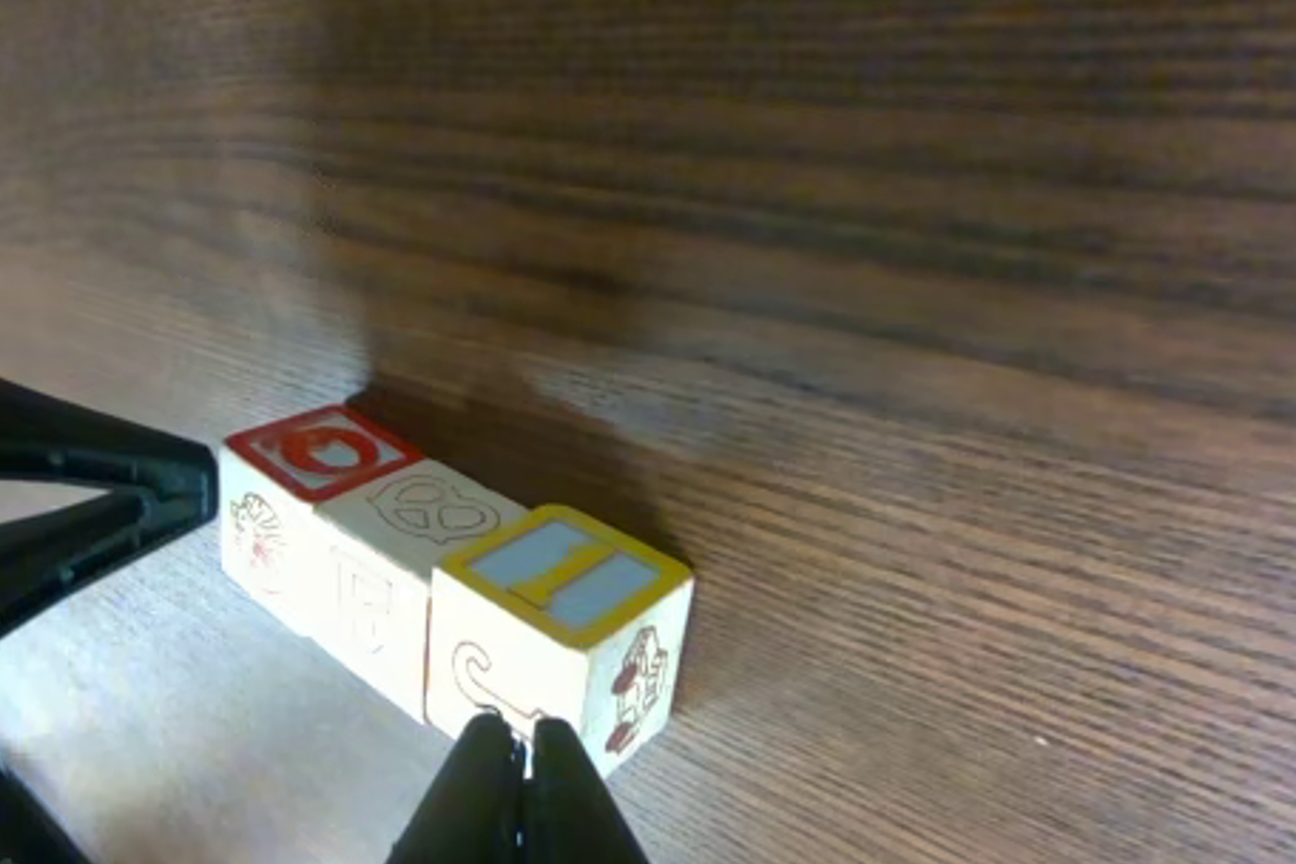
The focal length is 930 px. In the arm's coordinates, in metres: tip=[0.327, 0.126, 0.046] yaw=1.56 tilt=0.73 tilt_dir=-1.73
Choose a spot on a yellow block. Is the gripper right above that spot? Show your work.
Yellow block: at (567, 572)
Going straight down, the gripper lands at: (776, 568)
Error right in the picture ≈ -0.026 m
Error up in the picture ≈ -0.003 m
Picture right, in the arm's axes = (cos(yaw), sin(yaw)) = (cos(1.56), sin(1.56)) = (0.011, 1.000)
Picture up, in the arm's axes = (-sin(yaw), cos(yaw)) = (-1.000, 0.011)
Move = error right · picture right + error up · picture up = -0.026 · (0.011, 1.000) + (-0.003) · (-1.000, 0.011) = (0.003, -0.026) m
New position = tip + move = (0.327, 0.126) + (0.003, -0.026) = (0.330, 0.100) m
Distance to move = √(0.003² + (-0.026)²) = 0.026 m
Lined up (within 0.02 m)? 0.026 ≥ 0.02, so no
